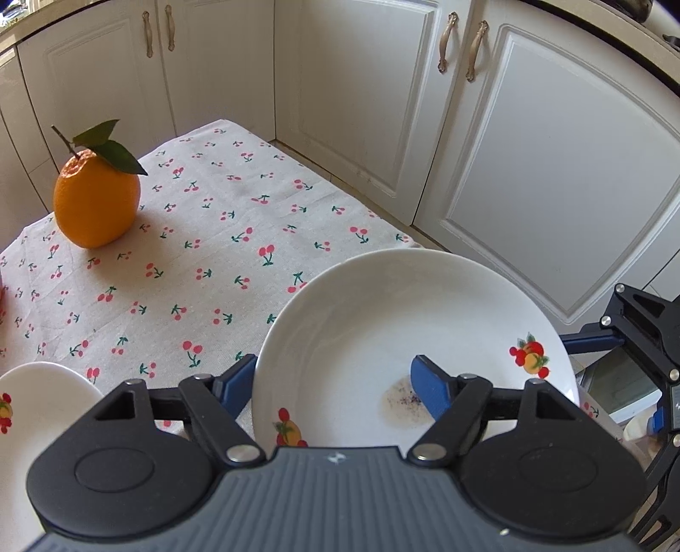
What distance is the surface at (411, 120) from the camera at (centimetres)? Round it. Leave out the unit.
66

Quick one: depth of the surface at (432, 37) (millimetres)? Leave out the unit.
480

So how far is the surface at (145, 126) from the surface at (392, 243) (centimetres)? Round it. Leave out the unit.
86

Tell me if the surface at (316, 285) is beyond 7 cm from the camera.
Yes

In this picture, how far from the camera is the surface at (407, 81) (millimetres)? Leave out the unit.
600

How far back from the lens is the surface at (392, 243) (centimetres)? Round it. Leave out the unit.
24

